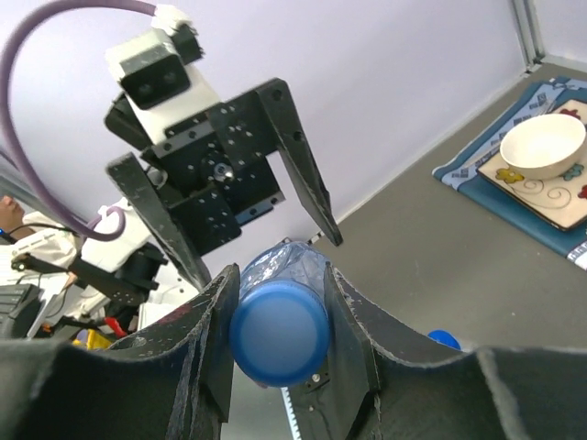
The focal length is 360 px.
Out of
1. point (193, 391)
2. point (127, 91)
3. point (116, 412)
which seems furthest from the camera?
point (127, 91)

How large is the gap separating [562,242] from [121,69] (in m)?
0.614

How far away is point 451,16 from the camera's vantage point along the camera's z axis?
2.404 ft

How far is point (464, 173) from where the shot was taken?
0.719 metres

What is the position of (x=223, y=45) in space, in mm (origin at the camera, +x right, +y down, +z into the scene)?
(-129, -328, 658)

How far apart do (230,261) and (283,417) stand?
419 mm

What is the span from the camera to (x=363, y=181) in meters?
0.910

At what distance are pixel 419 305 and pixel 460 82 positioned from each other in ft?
1.753

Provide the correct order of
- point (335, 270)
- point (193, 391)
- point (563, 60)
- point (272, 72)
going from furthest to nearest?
point (563, 60) → point (272, 72) → point (335, 270) → point (193, 391)

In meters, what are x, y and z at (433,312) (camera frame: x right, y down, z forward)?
(0.237, 0.151, 0.605)

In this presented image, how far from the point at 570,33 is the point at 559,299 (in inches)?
21.90

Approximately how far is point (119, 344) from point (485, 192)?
0.716 meters

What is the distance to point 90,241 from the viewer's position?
493 millimetres

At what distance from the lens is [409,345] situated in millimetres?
72

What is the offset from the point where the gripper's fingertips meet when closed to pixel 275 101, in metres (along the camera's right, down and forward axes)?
(-0.009, -0.105, 0.101)

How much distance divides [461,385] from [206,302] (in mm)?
75

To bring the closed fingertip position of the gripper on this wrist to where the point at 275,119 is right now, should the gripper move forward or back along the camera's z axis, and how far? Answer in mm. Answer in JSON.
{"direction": "forward", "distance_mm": 103}

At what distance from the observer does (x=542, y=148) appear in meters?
0.607

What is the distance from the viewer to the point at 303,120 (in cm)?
78.0

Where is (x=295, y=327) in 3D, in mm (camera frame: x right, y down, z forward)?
(1, 32, 111)

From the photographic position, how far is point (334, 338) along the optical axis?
4.32 inches

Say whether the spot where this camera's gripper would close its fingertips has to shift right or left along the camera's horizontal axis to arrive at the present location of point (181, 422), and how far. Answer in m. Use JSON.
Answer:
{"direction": "left", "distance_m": 0.016}

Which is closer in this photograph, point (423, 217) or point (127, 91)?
point (127, 91)

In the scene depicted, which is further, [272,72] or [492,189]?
[272,72]

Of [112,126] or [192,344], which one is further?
[112,126]

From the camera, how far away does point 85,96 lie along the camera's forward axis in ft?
2.126

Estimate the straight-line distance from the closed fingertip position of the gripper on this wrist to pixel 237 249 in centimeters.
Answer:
80.5
